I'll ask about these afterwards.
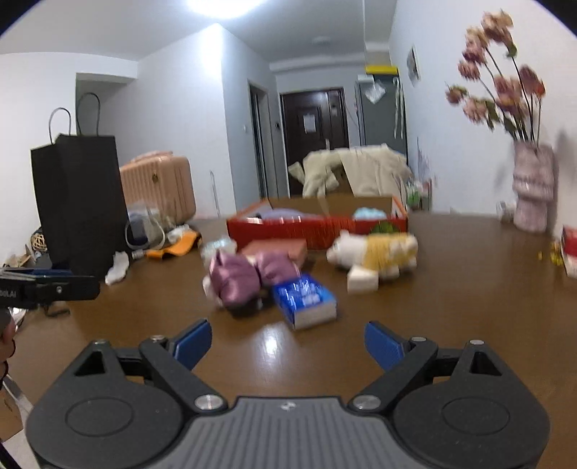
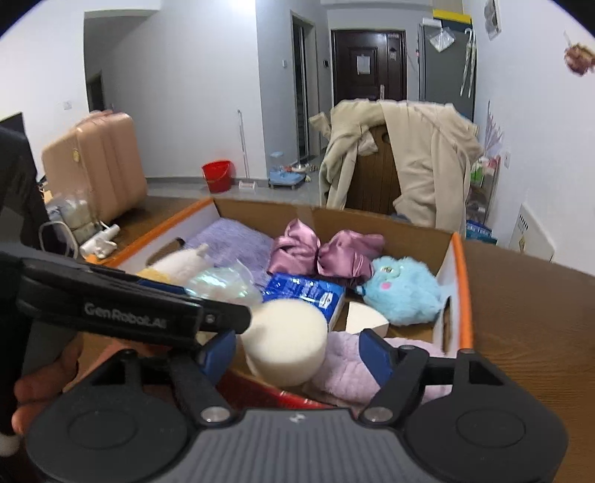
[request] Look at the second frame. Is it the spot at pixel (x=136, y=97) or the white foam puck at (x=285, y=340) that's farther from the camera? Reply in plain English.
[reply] The spot at pixel (x=136, y=97) lies farther out.
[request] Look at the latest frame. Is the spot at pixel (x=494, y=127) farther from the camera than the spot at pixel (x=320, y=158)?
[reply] No
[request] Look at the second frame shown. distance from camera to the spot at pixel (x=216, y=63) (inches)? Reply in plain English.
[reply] Maybe 83.7 inches.
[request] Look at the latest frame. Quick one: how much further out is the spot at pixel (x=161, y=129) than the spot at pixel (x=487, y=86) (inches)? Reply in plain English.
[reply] Estimated 55.8 inches.
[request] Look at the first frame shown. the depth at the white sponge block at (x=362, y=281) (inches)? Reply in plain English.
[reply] Looks like 13.5 inches.
